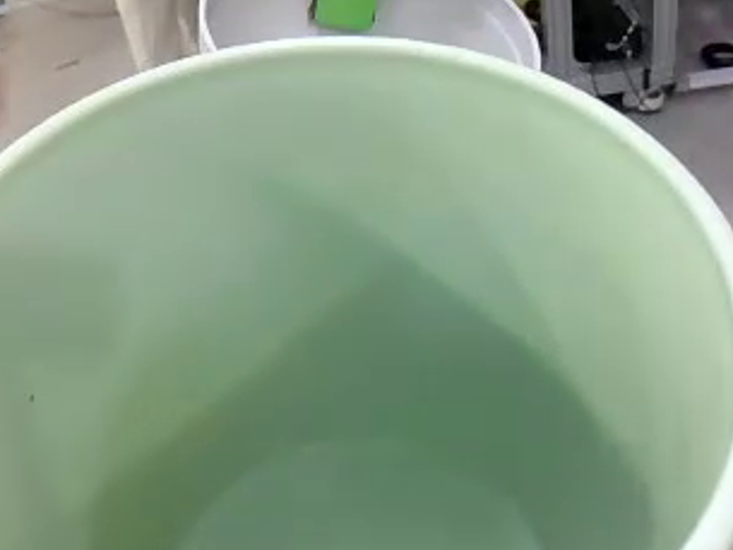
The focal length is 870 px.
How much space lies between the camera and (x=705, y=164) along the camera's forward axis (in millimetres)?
1994

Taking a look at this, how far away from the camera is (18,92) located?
279.6 centimetres

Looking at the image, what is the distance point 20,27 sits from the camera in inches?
124.99

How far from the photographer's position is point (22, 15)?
326.3 cm
